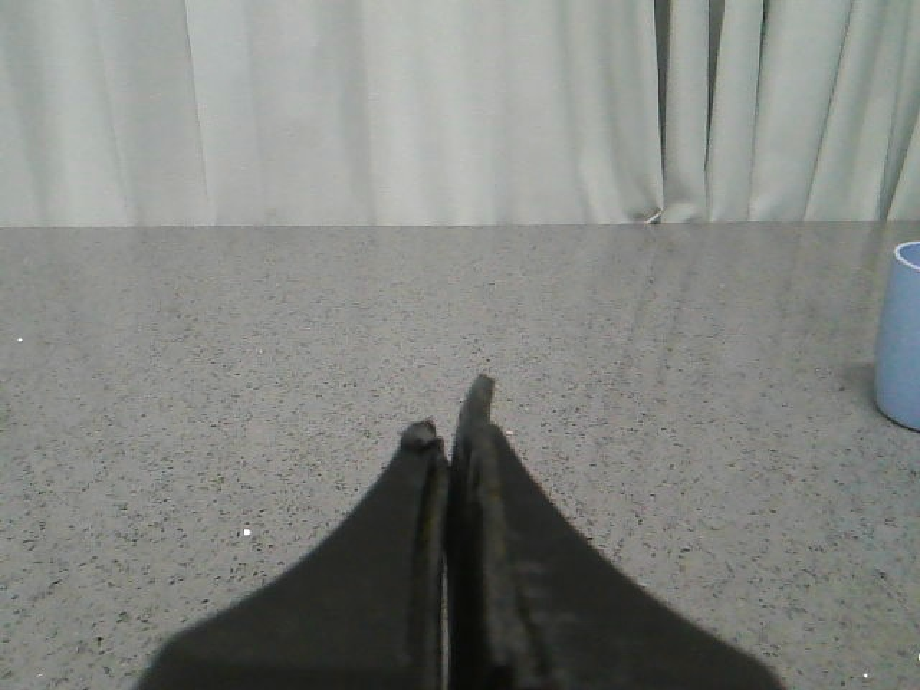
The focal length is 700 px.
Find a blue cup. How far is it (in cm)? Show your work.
Location: (899, 327)
Edge pixels: (897, 246), (897, 421)
Size in pixels = 421 − 246 = 175 px
True size ≈ 11.1 cm
Distance = focal length × true size ÷ size in pixels = 700 × 11.1 ÷ 175 = 44.4 cm
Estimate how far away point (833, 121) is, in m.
0.817
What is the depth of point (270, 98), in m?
0.756
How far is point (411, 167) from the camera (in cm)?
80.9
